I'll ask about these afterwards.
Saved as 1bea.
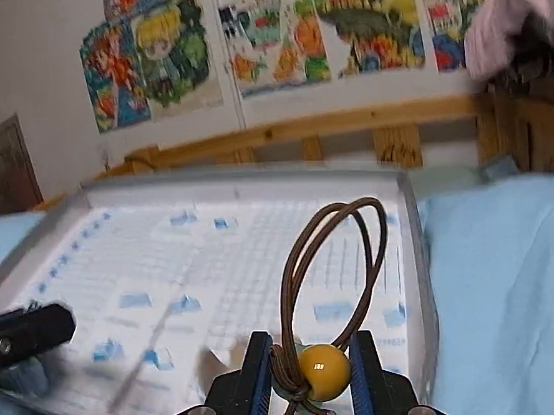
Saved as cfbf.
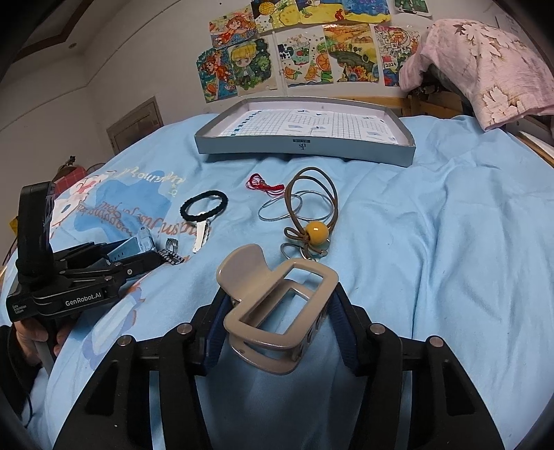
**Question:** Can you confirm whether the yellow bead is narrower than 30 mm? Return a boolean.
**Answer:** true

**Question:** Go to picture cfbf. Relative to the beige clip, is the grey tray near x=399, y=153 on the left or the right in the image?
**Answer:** right

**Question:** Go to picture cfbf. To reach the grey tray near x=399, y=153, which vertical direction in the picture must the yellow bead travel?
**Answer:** up

